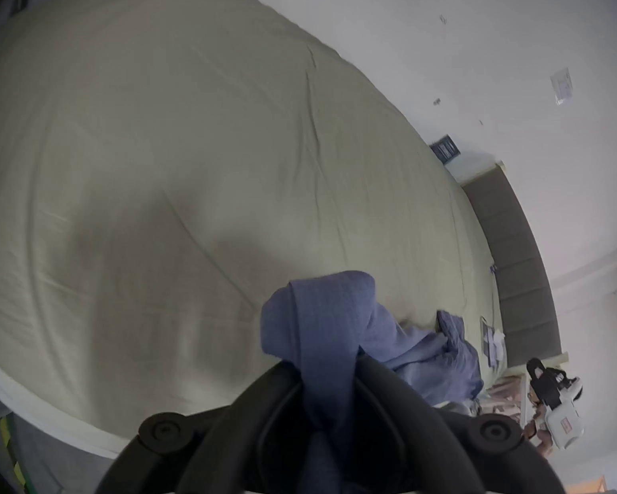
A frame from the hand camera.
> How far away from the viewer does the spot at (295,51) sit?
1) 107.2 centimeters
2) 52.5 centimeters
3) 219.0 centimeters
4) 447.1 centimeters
2) 52.5 centimeters
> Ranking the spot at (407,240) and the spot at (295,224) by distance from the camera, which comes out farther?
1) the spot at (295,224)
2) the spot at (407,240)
2) the spot at (407,240)
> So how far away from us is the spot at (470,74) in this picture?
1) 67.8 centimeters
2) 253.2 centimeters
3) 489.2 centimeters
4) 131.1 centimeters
1) 67.8 centimeters
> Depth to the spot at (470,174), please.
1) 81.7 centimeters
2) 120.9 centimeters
2) 120.9 centimeters
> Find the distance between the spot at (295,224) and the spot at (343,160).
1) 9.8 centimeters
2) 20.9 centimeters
2) 20.9 centimeters
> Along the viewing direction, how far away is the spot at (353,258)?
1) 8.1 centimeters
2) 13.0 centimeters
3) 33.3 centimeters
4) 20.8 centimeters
3) 33.3 centimeters
